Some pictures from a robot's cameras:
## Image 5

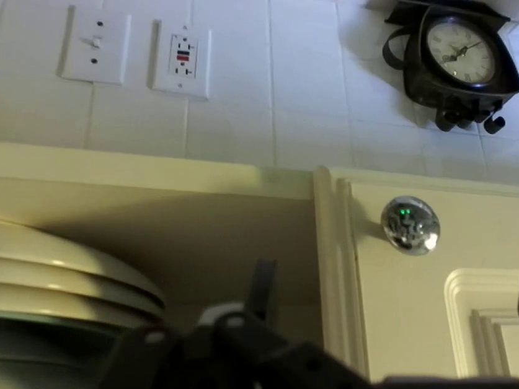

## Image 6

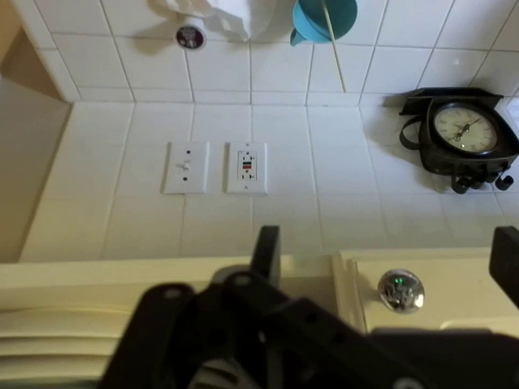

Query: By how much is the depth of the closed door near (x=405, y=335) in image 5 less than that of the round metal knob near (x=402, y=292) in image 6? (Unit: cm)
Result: 4.4 centimetres.
